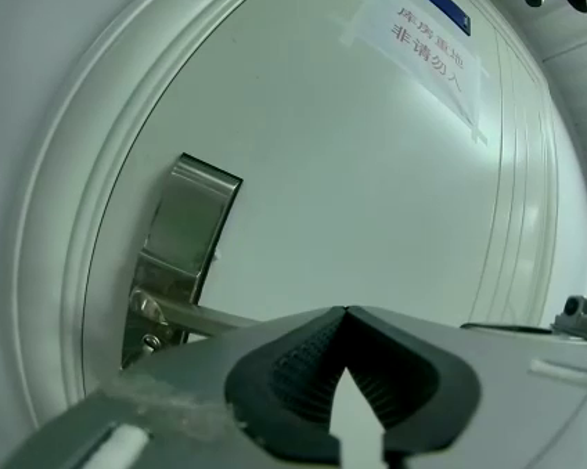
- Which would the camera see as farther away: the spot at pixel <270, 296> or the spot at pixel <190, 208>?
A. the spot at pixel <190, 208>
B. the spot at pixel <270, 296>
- B
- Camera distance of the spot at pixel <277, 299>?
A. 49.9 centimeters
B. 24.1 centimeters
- B
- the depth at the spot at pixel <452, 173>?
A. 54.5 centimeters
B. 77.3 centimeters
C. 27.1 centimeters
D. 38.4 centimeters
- C
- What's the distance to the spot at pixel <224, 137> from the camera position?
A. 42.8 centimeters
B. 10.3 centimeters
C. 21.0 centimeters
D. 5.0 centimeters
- C
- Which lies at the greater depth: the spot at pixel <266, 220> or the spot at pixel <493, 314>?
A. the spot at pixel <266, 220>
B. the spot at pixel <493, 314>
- B
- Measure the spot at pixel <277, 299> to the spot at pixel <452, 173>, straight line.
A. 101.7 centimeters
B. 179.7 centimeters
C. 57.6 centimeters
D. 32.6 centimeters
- D
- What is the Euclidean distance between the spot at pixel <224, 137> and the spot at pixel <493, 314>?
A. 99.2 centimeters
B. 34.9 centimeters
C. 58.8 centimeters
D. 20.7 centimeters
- C
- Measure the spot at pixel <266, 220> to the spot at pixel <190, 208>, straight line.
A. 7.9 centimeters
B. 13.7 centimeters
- A
